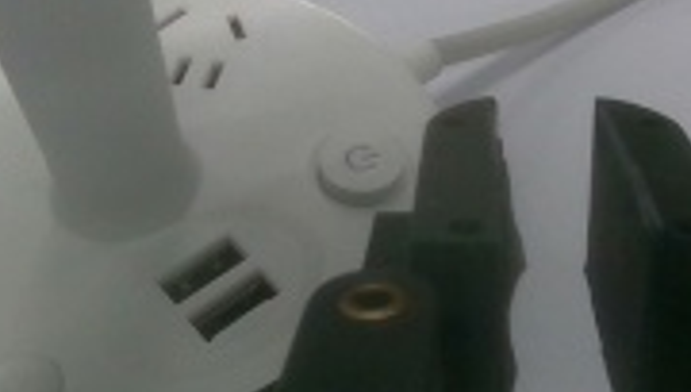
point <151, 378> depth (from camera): 5.1 inches
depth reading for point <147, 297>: 5.3 inches
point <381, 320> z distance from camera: 2.9 inches
